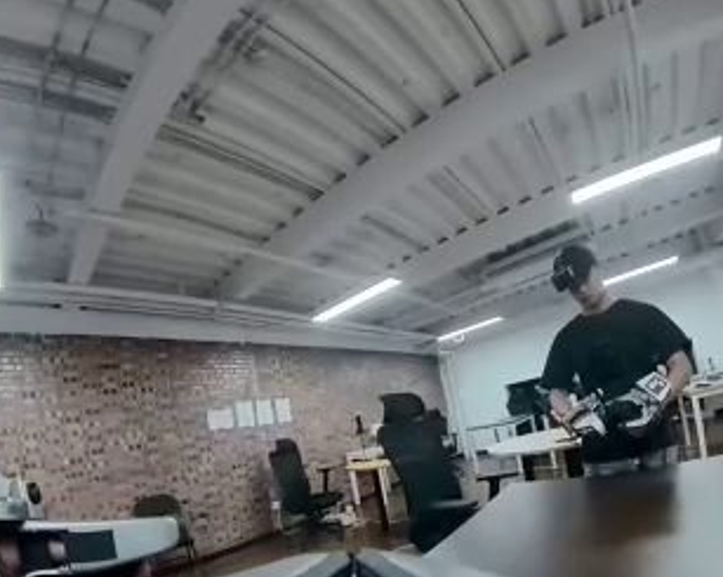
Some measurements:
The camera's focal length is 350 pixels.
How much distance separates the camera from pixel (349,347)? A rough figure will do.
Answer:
5.56 metres
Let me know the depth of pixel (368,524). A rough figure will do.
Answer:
3.41 metres
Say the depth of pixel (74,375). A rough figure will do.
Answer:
2.63 metres
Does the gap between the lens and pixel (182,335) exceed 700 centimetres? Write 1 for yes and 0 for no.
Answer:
0
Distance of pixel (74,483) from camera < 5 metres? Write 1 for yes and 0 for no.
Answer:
1
